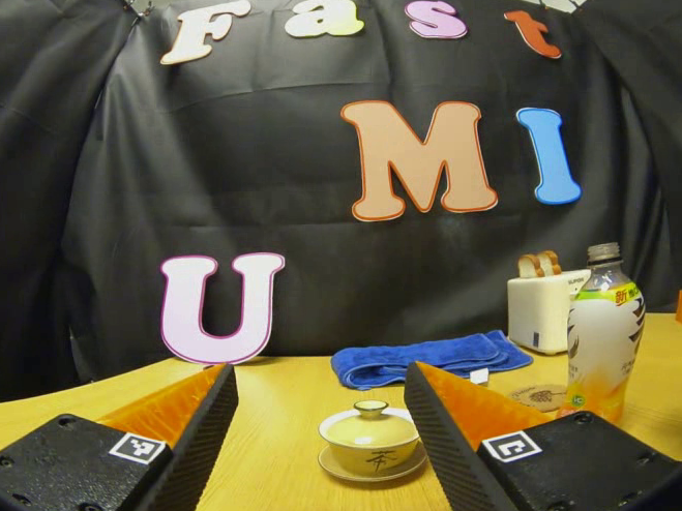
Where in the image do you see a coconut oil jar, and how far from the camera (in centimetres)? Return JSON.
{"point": null, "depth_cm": null}
I need to know if point column 577, row 176 is closer than 100 cm to the camera. Return JSON.
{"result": true}
whats closer to the camera point column 229, row 46 or the pale yellow lidded teacup
Return JSON.
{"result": "pale yellow lidded teacup"}
Estimate how far from the lens point column 178, row 81 is. Answer in centimetres. Return JSON.
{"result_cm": 69.8}
